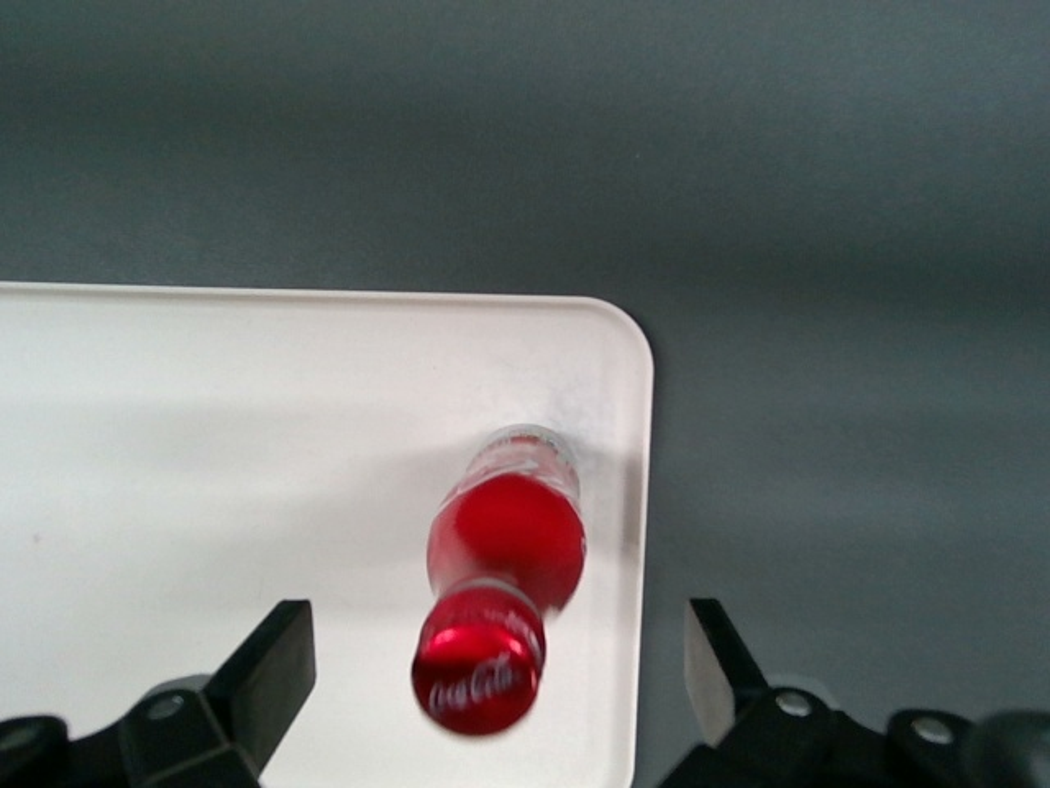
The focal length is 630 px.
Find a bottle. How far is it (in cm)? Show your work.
Pixel: (509, 545)
Endpoints: (429, 570), (573, 590)
Size in pixels = sqrt((573 - 429)^2 + (590 - 570)^2) = 145 px
Physical size ≈ 4.2 cm
Distance from the camera = focal length * physical size / size in pixels = 630 * 4.2 / 145 = 18.2 cm
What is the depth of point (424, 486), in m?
0.313
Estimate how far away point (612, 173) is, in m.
0.299
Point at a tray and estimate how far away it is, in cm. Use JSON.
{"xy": [220, 452], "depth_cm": 31.2}
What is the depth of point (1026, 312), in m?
0.305
